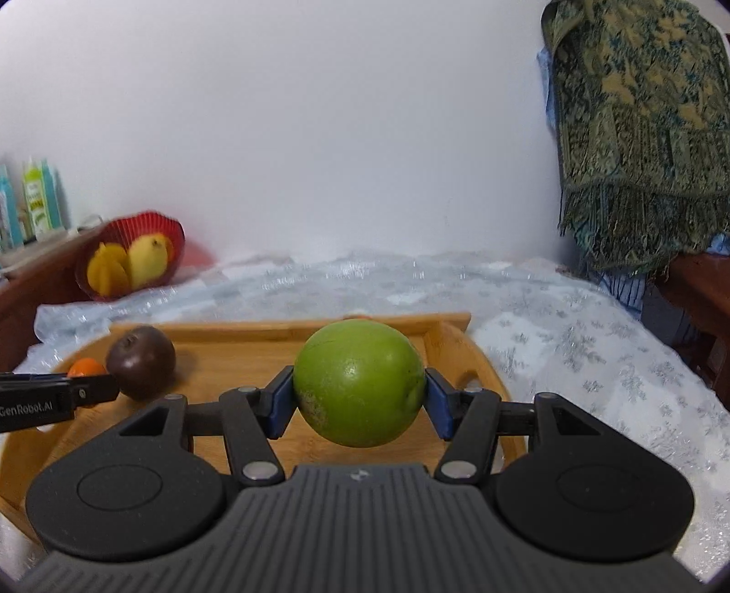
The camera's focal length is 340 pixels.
Question: Quick one: the green fruit located at (360,382) nearer the lens than the point at (523,335)? Return a boolean.
Answer: true

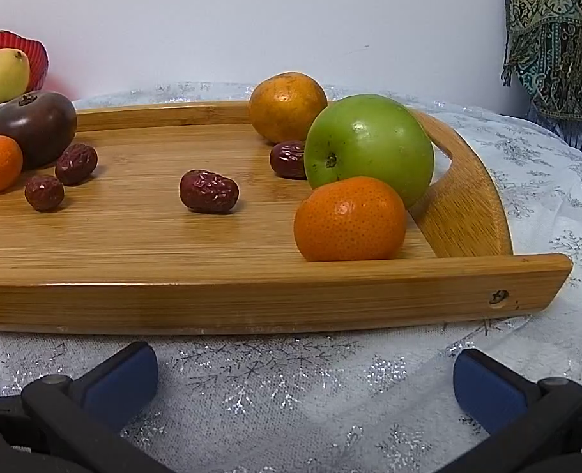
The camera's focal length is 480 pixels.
Question: Quick one: the dark purple fruit located at (33,128) nearer the lens than the point at (444,210)? Return a boolean.
Answer: false

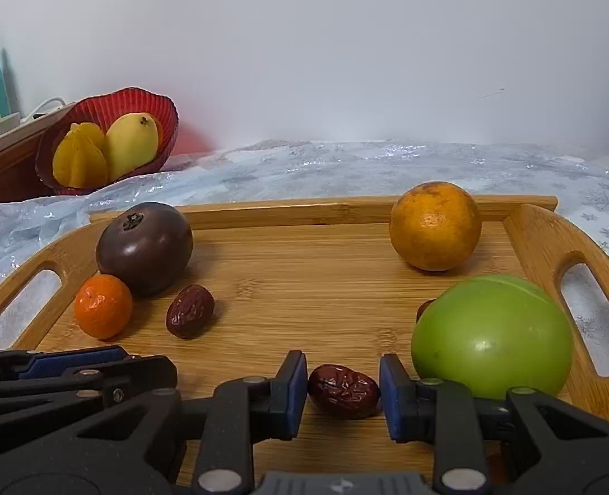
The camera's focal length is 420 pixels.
Question: Quick one: the apple located at (494,338) nearer the lens than the tangerine located at (103,306)? Return a boolean.
Answer: true

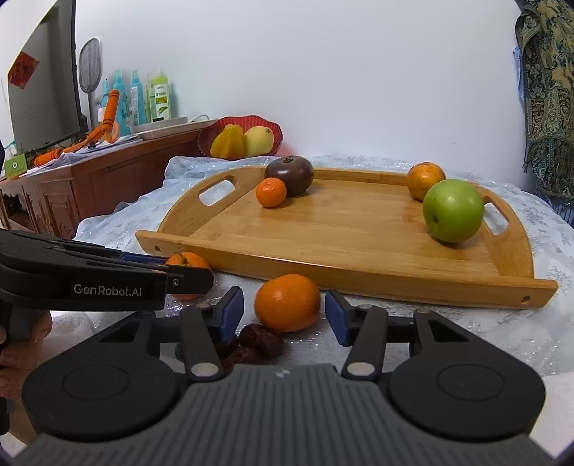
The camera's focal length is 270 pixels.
Question: Quick one: the point at (383,126) nearer the lens than the wooden cabinet located at (90,179)? Return a boolean.
Answer: false

